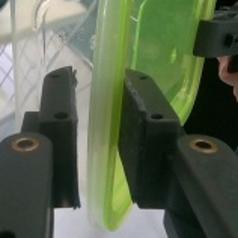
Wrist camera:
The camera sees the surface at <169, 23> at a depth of 206mm.
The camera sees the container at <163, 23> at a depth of 204mm.
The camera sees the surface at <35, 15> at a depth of 137mm.
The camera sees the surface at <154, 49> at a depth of 209mm.
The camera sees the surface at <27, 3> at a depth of 138mm.
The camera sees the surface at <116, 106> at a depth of 106mm.
